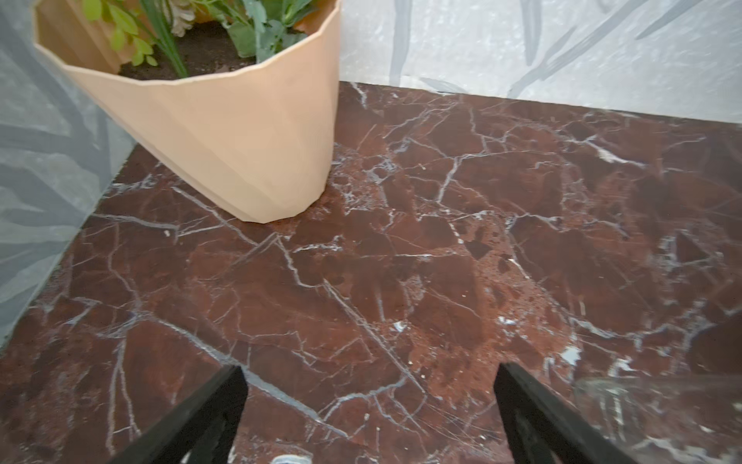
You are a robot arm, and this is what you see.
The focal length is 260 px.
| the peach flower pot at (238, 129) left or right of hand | left |
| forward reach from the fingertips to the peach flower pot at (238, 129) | 12.0 centimeters |
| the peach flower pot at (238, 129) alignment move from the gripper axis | 8.7 centimeters left, then 6.6 centimeters up |
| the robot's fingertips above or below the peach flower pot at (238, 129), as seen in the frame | below |
